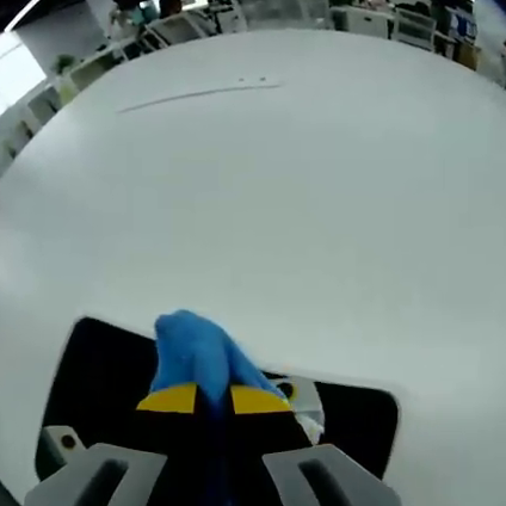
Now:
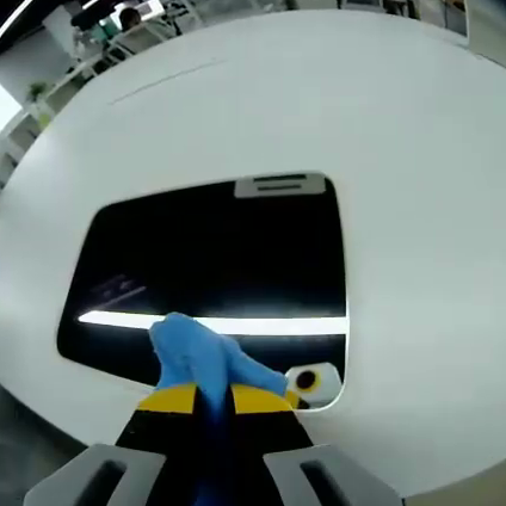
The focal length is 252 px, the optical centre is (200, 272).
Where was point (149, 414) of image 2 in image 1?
on the gripper
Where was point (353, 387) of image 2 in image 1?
out of view
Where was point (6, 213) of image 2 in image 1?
out of view
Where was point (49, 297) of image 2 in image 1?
[27, 399]
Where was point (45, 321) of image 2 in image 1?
[24, 425]
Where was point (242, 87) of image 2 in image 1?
[309, 148]
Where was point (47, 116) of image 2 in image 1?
[69, 92]
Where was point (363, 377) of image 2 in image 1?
out of view
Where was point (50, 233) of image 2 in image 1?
[28, 302]
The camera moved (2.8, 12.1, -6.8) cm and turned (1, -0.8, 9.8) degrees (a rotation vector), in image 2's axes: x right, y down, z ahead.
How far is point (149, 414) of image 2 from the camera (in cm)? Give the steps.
In image 1: it moves with the camera, so can't triangulate
Depth ≈ 7.7 cm
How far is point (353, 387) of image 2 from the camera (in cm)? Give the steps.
In image 1: out of view, so can't triangulate
Depth ≈ 10.8 cm
